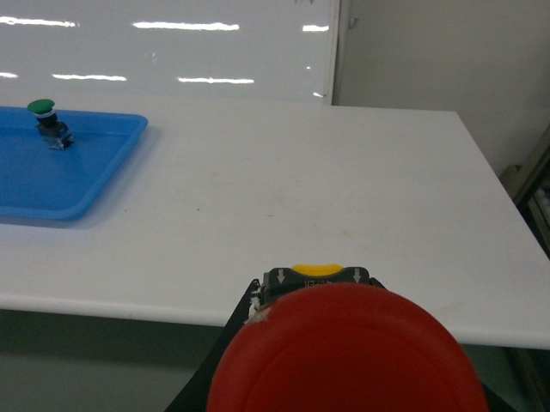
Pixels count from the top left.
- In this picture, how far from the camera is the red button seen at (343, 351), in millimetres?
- 68 millimetres
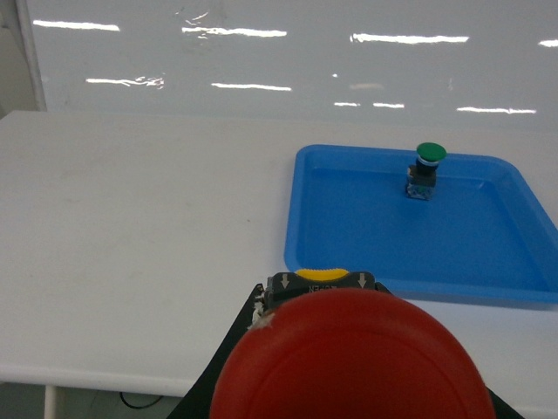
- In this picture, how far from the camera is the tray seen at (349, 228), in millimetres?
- 459 millimetres
